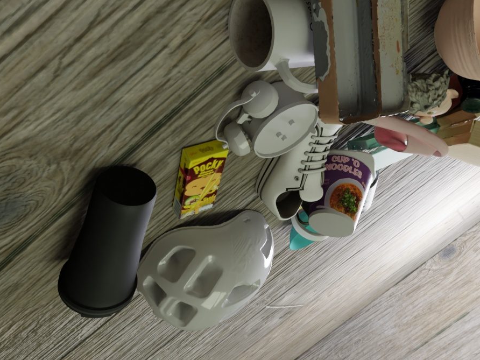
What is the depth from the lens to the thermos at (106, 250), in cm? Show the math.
Opposite edges: (141, 170), (83, 316)
Actual size across the line of sight ≈ 21.1 cm
Apparent size = sqrt((141 - 83)^2 + (316 - 170)^2) = 157 px
Focal length ≈ 490 px
Distance from the camera = focal length * actual size / apparent size = 490 * 21.1 / 157 = 65.9 cm
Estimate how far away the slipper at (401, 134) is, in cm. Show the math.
Opposite edges: (365, 121), (446, 155)
Actual size across the line of sight ≈ 15.1 cm
Apparent size = sqrt((446 - 365)^2 + (155 - 121)^2) = 88 px
Distance from the camera = focal length * actual size / apparent size = 490 * 15.1 / 88 = 84.1 cm
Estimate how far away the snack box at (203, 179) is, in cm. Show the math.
Opposite edges: (206, 141), (192, 214)
Actual size across the line of sight ≈ 11.1 cm
Apparent size = sqrt((206 - 192)^2 + (214 - 141)^2) = 74 px
Distance from the camera = focal length * actual size / apparent size = 490 * 11.1 / 74 = 73.5 cm
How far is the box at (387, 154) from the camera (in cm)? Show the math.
Opposite edges: (349, 149), (435, 121)
Actual size across the line of sight ≈ 17.7 cm
Apparent size = sqrt((435 - 349)^2 + (149 - 121)^2) = 90 px
Distance from the camera = focal length * actual size / apparent size = 490 * 17.7 / 90 = 96.4 cm
